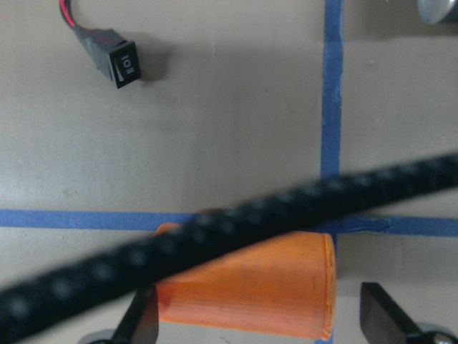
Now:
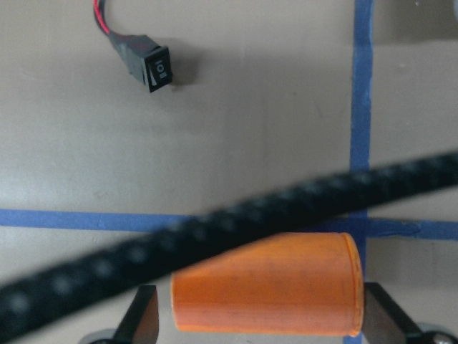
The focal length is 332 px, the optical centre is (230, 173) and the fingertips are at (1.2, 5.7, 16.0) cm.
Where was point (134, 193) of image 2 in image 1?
[104, 191]
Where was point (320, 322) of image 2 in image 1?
[291, 318]
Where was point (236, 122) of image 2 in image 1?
[207, 119]
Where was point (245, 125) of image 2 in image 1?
[216, 121]
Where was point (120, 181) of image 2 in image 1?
[90, 179]
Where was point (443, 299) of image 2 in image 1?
[413, 293]
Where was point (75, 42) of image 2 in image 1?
[40, 36]
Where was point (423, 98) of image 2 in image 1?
[393, 95]
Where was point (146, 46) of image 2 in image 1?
[111, 41]
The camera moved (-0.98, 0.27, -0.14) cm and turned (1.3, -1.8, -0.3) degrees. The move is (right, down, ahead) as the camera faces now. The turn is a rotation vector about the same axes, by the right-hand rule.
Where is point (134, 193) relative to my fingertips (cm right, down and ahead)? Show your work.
In image 1: (104, 191)
Lens distortion: small
Corrected for the turn = (104, 191) rotated by (-1.3, 1.8, 0.3) degrees = (116, 198)
Disparity in x = 116 − 134 = -18 px
Pixels from centre = 116 − 230 = -114 px
Depth = (focal length × move right − pixels from centre × move ahead) / disparity = (332 × (-0.98) − (-114) × (-0.14)) / (-18) = (-325.36 − 15.96) / (-18) = -341.32 / (-18) = 19.0 cm
Right of the camera = (x − centre x) × depth / focal length = (134 − 230) × 19.0 / 332 = -5.5 cm
Down from the camera = (y − centre y) × depth / focal length = (193 − 173) × 19.0 / 332 = 1.1 cm
Offset = (right, down, depth) − fingertips = (-5.5, 1.1, 19.0) − (1.2, 5.7, 16.0) = (-6.7, -4.6, 3.0) cm
Would the fingertips close on that exact spot? no
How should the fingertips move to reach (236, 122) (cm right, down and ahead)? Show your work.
In image 1: (207, 119)
Lens distortion: small
Corrected for the turn = (207, 119) rotated by (-1.3, 1.8, 0.3) degrees = (218, 127)
Disparity in x = 218 − 236 = -18 px
Pixels from centre = 218 − 230 = -12 px
Depth = (focal length × move right − pixels from centre × move ahead) / disparity = (332 × (-0.98) − (-12) × (-0.14)) / (-18) = (-325.36 − 1.68) / (-18) = -327.04 / (-18) = 18.2 cm
Right of the camera = (x − centre x) × depth / focal length = (236 − 230) × 18.2 / 332 = 0.3 cm
Down from the camera = (y − centre y) × depth / focal length = (122 − 173) × 18.2 / 332 = -2.8 cm
Offset = (right, down, depth) − fingertips = (0.3, -2.8, 18.2) − (1.2, 5.7, 16.0) = (-0.9, -8.5, 2.2) cm
Would the fingertips close on that exact spot? no
